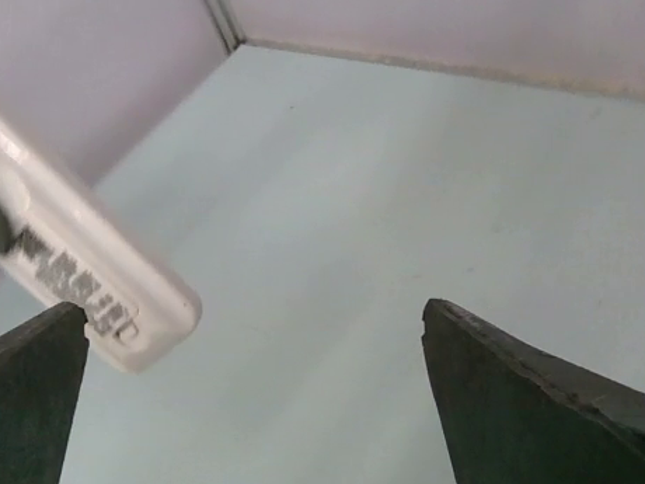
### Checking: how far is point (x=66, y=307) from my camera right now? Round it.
13 cm

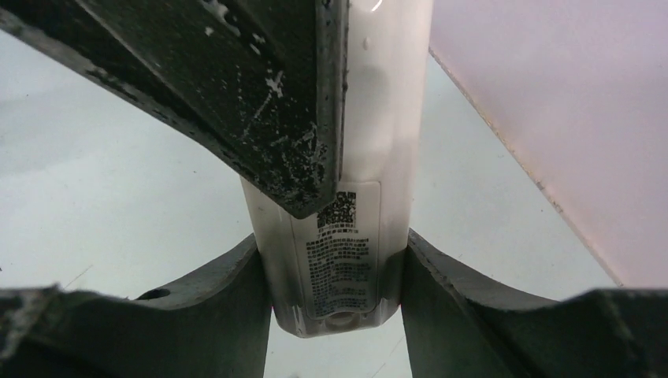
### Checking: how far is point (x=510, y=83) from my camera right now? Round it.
60 cm

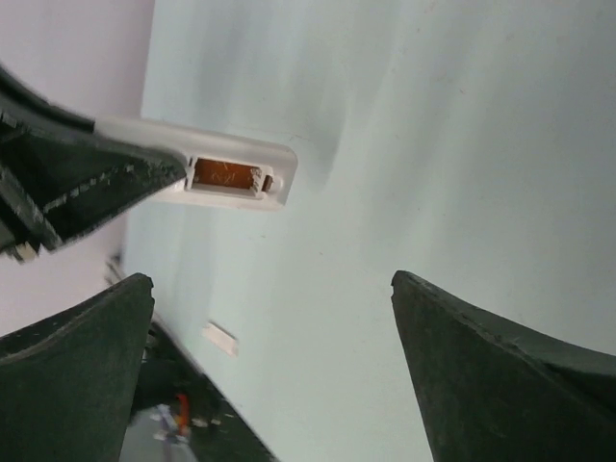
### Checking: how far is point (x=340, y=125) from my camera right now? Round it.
35 cm

